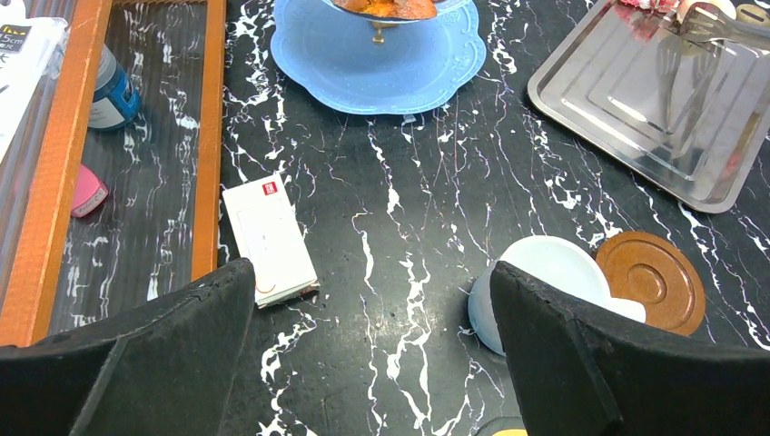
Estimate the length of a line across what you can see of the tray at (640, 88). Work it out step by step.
Actual size: about 25.7 cm
Edge pixels: (574, 30), (759, 149)
Size in the image = sqrt((759 - 574)^2 + (149 - 30)^2) = 220 px
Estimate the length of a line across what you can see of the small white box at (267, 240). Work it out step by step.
Actual size: about 5.3 cm
Edge pixels: (239, 250), (298, 230)
Size in the image = sqrt((298 - 239)^2 + (250 - 230)^2) = 62 px
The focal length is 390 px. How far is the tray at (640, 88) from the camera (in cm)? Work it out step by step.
Depth = focal length * actual size / size in the image = 390 * 25.7 / 220 = 45.6 cm
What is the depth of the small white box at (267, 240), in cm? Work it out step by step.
Depth = focal length * actual size / size in the image = 390 * 5.3 / 62 = 33.3 cm
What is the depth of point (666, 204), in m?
0.427
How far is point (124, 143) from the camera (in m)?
0.410
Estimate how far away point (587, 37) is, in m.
0.521
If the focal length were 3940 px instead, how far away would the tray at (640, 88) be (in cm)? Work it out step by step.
Depth = focal length * actual size / size in the image = 3940 * 25.7 / 220 = 460.3 cm
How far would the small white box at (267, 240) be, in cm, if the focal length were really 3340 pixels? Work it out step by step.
Depth = focal length * actual size / size in the image = 3340 * 5.3 / 62 = 285.5 cm
